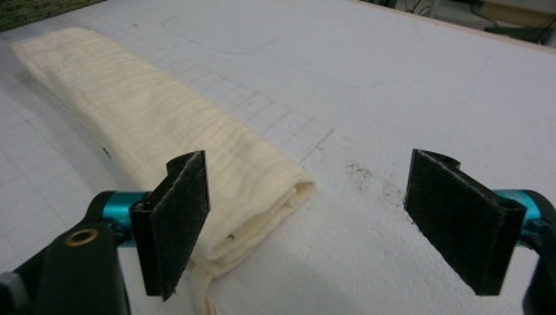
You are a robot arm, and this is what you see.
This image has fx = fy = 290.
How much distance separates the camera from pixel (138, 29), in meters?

It's 0.340 m away.

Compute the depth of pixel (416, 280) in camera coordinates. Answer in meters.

Estimated at 0.142 m.

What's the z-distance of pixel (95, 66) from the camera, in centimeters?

Pixel (95, 66) sits about 23.0 cm away.

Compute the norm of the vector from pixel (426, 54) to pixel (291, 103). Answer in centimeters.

I get 17.5 cm.

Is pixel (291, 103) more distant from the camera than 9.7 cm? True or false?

True

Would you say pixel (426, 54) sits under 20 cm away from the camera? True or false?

False

